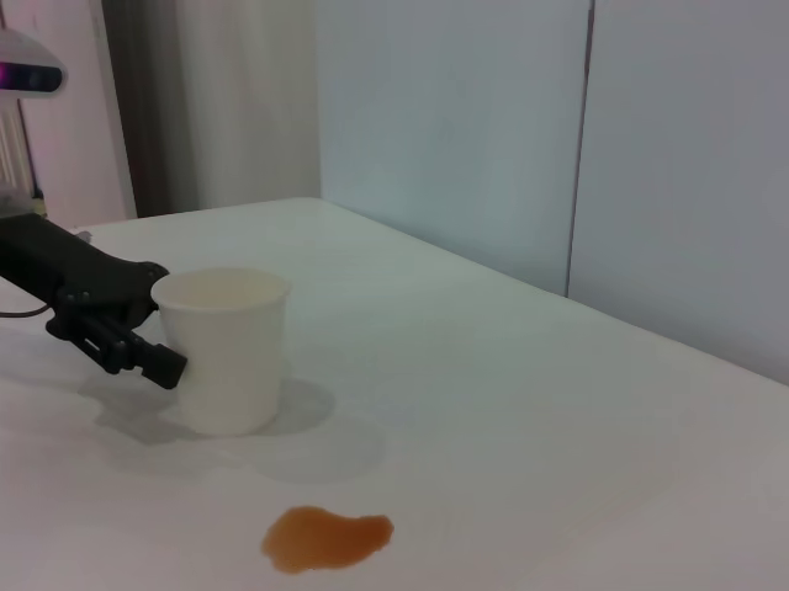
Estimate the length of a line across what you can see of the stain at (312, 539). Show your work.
Real size ≈ 5.8 cm
Edge pixels: (263, 539), (390, 539)
Size in pixels = 390 - 263 = 127 px
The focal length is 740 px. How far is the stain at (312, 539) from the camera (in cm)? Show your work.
Distance = focal length · real size / size in pixels = 740 · 5.8 / 127 = 33.8 cm
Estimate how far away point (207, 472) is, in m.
0.392
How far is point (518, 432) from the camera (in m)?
0.435
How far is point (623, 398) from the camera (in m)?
0.479
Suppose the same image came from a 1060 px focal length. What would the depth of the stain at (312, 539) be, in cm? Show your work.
Distance = focal length · real size / size in pixels = 1060 · 5.8 / 127 = 48.4 cm
